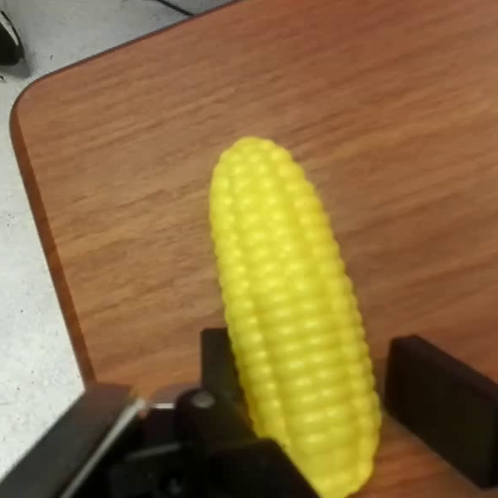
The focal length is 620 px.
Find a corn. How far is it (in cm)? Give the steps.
Pixel: (294, 320)
Edges: (228, 333), (356, 303)
Size in the image = sqrt((356 - 228)^2 + (333 - 303)^2) = 131 px
Physical size ≈ 3.4 cm
Distance from the camera = focal length * physical size / size in the image = 620 * 3.4 / 131 = 16.1 cm
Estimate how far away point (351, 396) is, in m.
0.15
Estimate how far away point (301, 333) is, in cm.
15.3
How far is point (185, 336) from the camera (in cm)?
18.2
